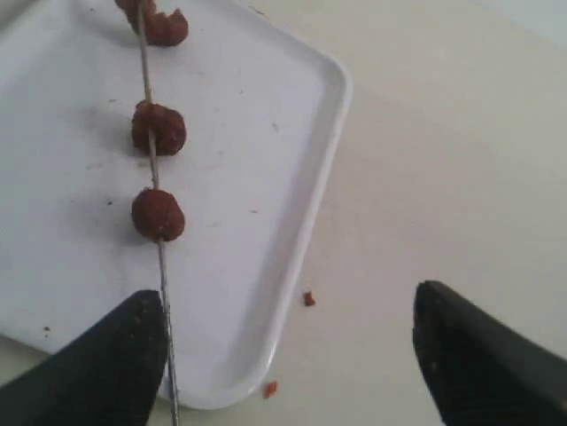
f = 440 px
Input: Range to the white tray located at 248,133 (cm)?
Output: Approximately 27.3 cm.
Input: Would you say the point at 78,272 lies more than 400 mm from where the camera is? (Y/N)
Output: N.
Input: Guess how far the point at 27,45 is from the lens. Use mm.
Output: About 239 mm.
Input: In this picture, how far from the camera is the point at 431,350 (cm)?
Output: Estimated at 10.8 cm.
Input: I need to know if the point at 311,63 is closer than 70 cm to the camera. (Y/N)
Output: Y.
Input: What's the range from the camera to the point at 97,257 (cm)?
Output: Maybe 20.4 cm.
